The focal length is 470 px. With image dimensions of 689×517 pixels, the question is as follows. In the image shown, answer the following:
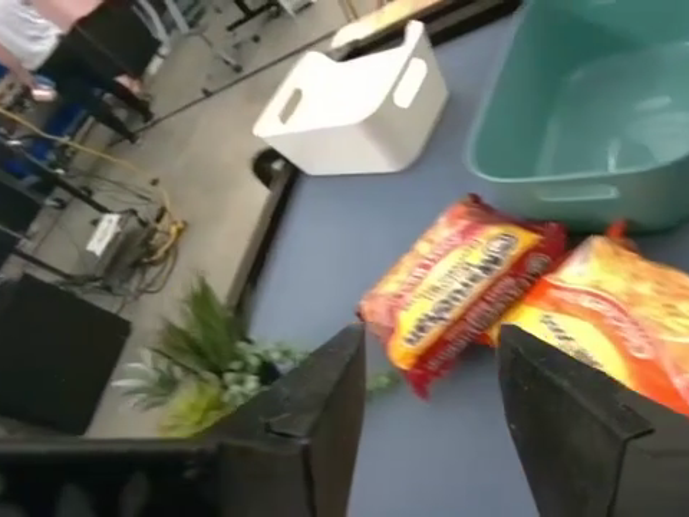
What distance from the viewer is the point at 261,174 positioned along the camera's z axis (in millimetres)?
639

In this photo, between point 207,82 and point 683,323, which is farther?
point 207,82

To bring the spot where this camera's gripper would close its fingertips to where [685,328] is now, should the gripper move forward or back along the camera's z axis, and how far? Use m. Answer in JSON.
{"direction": "forward", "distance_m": 0.101}

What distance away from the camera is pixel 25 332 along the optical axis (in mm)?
2158

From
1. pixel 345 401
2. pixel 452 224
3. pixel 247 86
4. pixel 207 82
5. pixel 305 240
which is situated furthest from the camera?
pixel 207 82

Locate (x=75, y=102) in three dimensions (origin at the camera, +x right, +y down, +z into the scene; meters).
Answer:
(-2.437, -1.420, 4.484)

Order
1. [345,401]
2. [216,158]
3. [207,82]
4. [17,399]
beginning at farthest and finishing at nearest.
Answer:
[207,82] → [216,158] → [17,399] → [345,401]

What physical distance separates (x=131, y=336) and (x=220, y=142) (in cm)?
143.6

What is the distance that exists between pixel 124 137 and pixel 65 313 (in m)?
2.788

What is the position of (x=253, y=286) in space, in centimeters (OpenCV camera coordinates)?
(-9.9, 3.1, 52.9)

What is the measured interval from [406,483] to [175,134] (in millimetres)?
4053

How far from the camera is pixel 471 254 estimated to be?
0.301 metres

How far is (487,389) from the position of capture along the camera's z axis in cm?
29.8

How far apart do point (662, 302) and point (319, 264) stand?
32.0 centimetres

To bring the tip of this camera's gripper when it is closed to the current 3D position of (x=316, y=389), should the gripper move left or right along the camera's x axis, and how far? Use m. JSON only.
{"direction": "left", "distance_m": 0.025}

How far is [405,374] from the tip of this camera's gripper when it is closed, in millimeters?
199

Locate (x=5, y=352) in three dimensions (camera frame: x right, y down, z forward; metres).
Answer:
(-1.421, 0.397, 2.088)

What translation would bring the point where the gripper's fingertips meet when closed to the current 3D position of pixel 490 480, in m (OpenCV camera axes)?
(0.066, 0.112, 0.159)

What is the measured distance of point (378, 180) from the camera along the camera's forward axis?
1.629 feet

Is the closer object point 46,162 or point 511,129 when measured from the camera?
point 511,129

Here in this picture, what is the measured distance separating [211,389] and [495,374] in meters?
0.206

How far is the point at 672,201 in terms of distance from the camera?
24.6cm

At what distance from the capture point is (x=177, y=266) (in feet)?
8.647

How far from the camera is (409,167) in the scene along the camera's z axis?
476mm

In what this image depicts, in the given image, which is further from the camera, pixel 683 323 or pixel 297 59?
pixel 297 59

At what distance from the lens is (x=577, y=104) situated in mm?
377

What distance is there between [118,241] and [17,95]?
1.987 m
